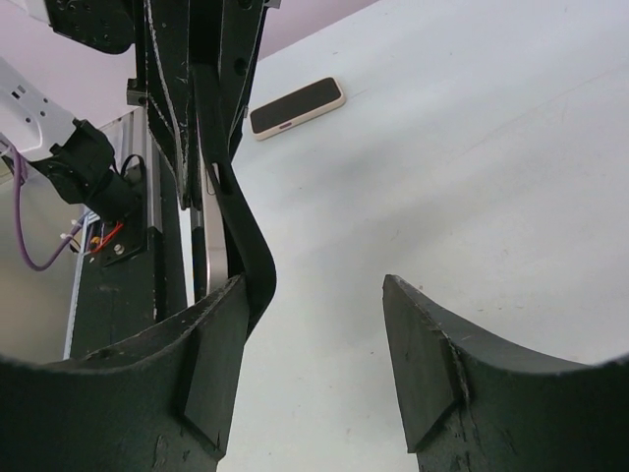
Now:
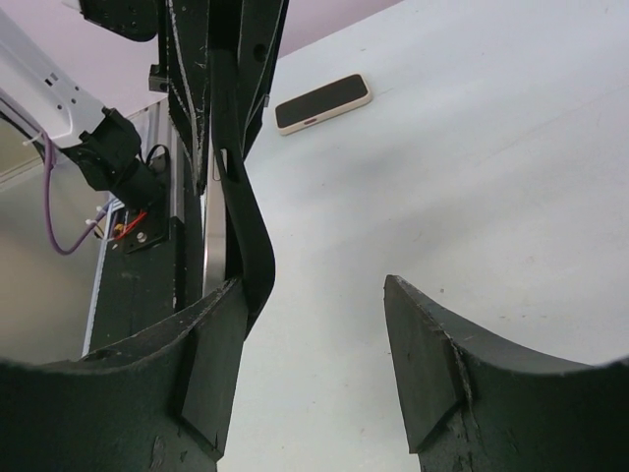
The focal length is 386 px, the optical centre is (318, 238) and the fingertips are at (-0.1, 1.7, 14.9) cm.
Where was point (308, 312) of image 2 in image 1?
[292, 315]
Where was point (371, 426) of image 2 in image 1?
[358, 426]
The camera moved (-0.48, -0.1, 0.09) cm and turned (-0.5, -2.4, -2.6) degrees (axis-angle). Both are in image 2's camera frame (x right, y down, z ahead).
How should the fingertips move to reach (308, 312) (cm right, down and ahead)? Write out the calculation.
Same point in image 1: (292, 315)
Lens distortion: small
With the camera's turn undone = (292, 315) rotated by (0.5, 2.4, 2.6) degrees = (305, 310)
Parallax in x = 305 - 308 = -3 px, too small to triangulate
Depth by eye ≈ 39.9 cm
Right of the camera = (x - centre x) · depth / focal length = (308 - 318) · 39.9 / 386 = -1.0 cm
Down from the camera = (y - centre y) · depth / focal length = (312 - 238) · 39.9 / 386 = 7.6 cm
Offset = (right, down, depth) - fingertips = (-1.0, 7.6, 39.9) - (-0.1, 1.7, 14.9) = (-0.9, 5.9, 25.0) cm
Would closing now pinch that exact spot? no
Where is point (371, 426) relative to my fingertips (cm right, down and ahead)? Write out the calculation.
Same point in image 1: (358, 426)
Lens distortion: small
With the camera's turn undone = (358, 426) rotated by (0.5, 2.4, 2.6) degrees = (366, 425)
Parallax in x = 366 - 371 = -5 px, too small to triangulate
Depth by eye ≈ 31.7 cm
Right of the camera ≈ 4.4 cm
Down from the camera ≈ 15.6 cm
Offset = (right, down, depth) - fingertips = (4.4, 15.6, 31.7) - (-0.1, 1.7, 14.9) = (4.5, 13.9, 16.8) cm
Would closing now pinch that exact spot? no
